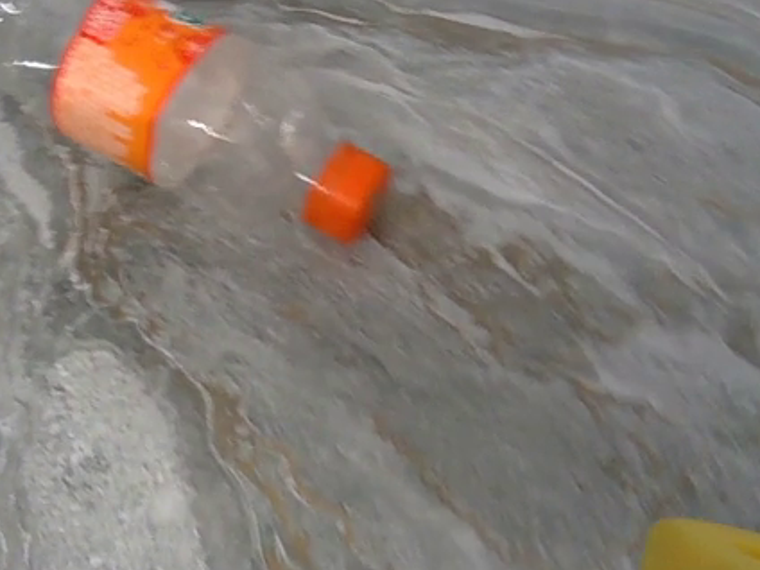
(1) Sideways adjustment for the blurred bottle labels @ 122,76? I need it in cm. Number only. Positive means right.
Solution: -5.4
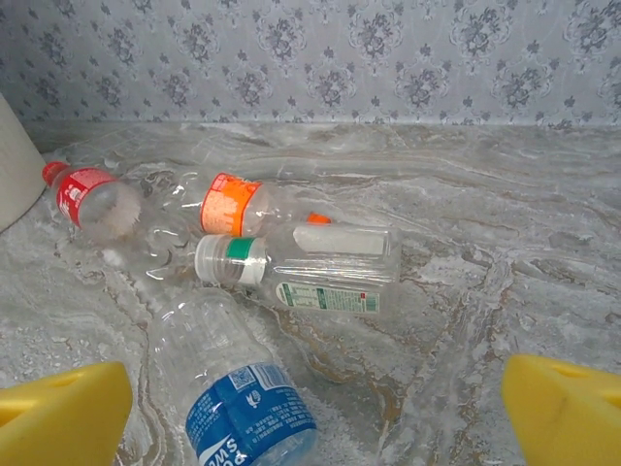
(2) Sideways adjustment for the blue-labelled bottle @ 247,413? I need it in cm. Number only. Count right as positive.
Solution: -3.3
